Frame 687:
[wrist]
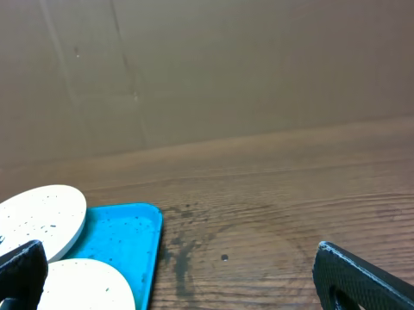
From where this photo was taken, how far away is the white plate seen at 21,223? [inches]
~16in
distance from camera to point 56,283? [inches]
~12in
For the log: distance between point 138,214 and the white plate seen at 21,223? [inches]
~7in
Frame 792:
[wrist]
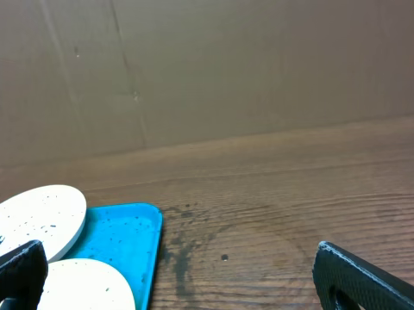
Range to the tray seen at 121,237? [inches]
~15in
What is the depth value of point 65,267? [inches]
~12in
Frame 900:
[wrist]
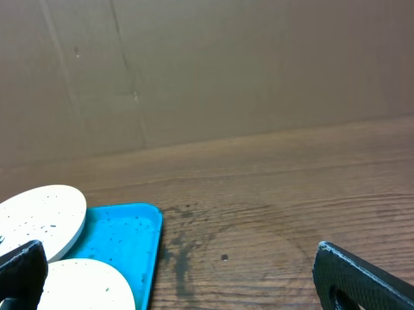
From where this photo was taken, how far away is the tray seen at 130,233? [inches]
~15in
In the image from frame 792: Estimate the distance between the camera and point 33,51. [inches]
~22in
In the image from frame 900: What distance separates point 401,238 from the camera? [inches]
~13in
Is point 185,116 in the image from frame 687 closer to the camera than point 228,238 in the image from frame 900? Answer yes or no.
No
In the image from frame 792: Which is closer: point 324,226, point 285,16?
Point 324,226
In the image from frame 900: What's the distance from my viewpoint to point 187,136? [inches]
~25in
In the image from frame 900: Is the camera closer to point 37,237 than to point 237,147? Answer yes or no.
Yes
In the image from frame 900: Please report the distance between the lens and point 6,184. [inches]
~23in
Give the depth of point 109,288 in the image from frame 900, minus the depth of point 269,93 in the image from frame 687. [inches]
-12in
